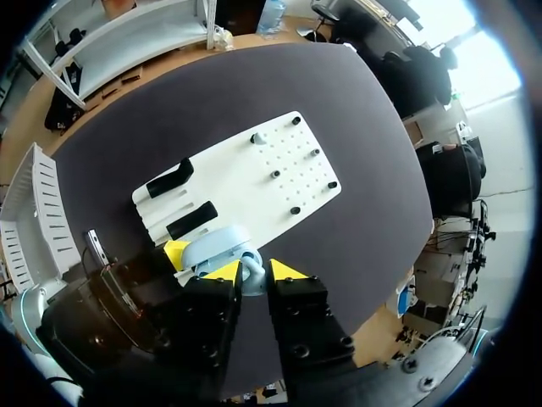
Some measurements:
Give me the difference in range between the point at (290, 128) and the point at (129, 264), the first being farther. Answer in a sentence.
The depth of the point at (290, 128) minus the depth of the point at (129, 264) comes out to 17.0 centimeters.
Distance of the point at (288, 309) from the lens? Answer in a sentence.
By my estimate, the point at (288, 309) is 6.9 centimeters from the camera.
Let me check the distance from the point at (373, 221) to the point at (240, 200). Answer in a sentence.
Taking depth into account, the point at (373, 221) and the point at (240, 200) are 27.0 centimeters apart.
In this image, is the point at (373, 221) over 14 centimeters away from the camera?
Yes.
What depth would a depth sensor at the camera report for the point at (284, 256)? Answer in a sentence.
The camera is separated from the point at (284, 256) by 26.0 centimeters.
